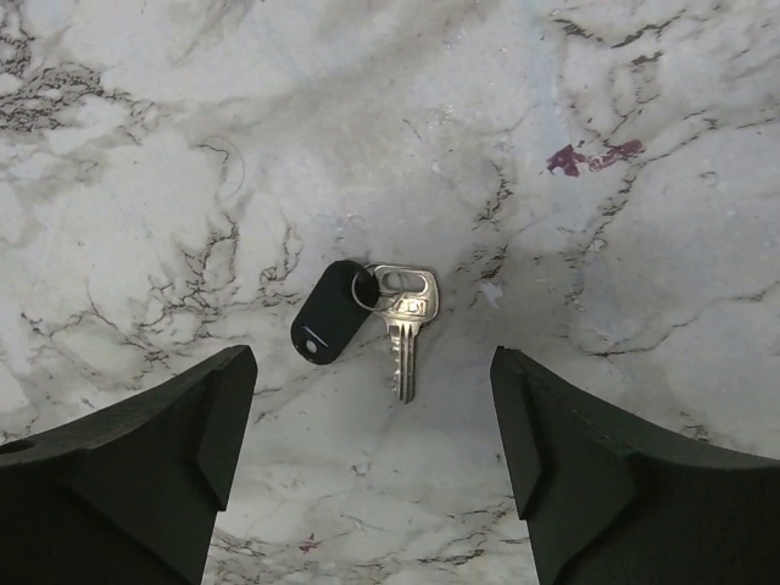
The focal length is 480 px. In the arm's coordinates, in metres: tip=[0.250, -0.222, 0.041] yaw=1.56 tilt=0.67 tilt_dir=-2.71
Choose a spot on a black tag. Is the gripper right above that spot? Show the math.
Black tag: pixel (329, 319)
Where the gripper would land: (397, 332)
Offset right in the image ≈ -0.026 m
Offset up in the image ≈ 0.003 m
Image right, in the arm's axes = (cos(yaw), sin(yaw)) = (cos(1.56), sin(1.56)) = (0.011, 1.000)
Image up, in the arm's axes = (-sin(yaw), cos(yaw)) = (-1.000, 0.011)
Move = offset right × image right + offset up × image up = -0.026 × (0.011, 1.000) + 0.003 × (-1.000, 0.011) = (-0.003, -0.026) m
Target = tip + move = (0.250, -0.222) + (-0.003, -0.026) = (0.247, -0.248) m
Distance to move = √((-0.003)² + (-0.026)²) = 0.026 m
Lined up (within 0.02 m)? 0.026 ≥ 0.02, so no
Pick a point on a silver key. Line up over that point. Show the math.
Silver key: pixel (412, 310)
Where the gripper would land: (397, 332)
Offset right in the image ≈ 0.005 m
Offset up in the image ≈ 0.009 m
Image right, in the arm's axes = (cos(yaw), sin(yaw)) = (cos(1.56), sin(1.56)) = (0.011, 1.000)
Image up, in the arm's axes = (-sin(yaw), cos(yaw)) = (-1.000, 0.011)
Move = offset right × image right + offset up × image up = 0.005 × (0.011, 1.000) + 0.009 × (-1.000, 0.011) = (-0.009, 0.005) m
Target = tip + move = (0.250, -0.222) + (-0.009, 0.005) = (0.241, -0.217) m
Distance to move = √((-0.009)² + 0.005²) = 0.010 m
Already lined up (within 0.02 m)? 0.010 < 0.02, so yes
